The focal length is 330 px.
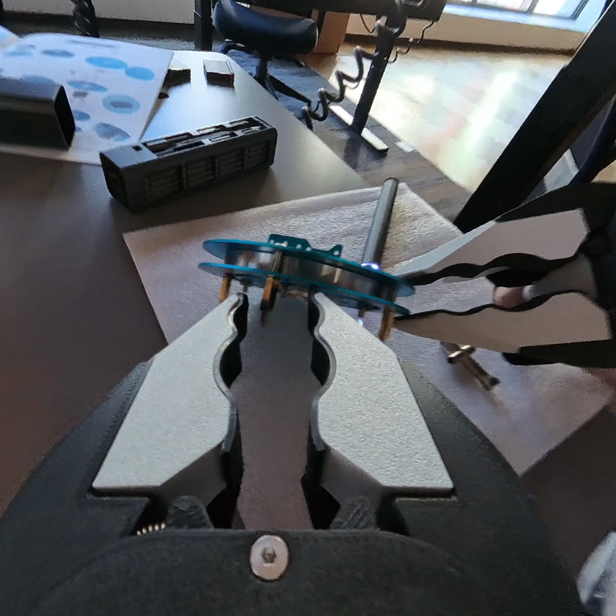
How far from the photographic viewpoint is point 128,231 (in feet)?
0.86

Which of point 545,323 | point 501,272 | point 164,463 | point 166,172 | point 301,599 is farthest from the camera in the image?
point 166,172

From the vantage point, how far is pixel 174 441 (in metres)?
0.07

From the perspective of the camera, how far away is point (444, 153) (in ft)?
7.69

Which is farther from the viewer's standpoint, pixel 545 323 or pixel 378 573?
pixel 545 323

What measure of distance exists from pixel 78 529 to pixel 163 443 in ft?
0.07

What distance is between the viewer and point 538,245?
0.603ft

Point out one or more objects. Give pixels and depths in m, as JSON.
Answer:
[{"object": "black screwdriver-bit case", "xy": [190, 162], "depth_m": 0.291}]

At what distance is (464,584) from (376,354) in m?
0.06

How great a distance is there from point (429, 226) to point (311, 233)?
0.433 ft

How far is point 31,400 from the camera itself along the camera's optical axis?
16.4 cm

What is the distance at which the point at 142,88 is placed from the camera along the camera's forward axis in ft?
1.35

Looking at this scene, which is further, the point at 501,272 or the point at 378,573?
the point at 501,272

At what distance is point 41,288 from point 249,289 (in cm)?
13.9

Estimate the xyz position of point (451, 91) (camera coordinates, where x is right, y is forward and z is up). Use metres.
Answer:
(1.251, 3.222, 1.912)

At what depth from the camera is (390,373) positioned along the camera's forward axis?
0.09 m

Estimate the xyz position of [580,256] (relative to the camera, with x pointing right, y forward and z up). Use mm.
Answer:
(143, 193, 26)

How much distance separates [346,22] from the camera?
293.9cm
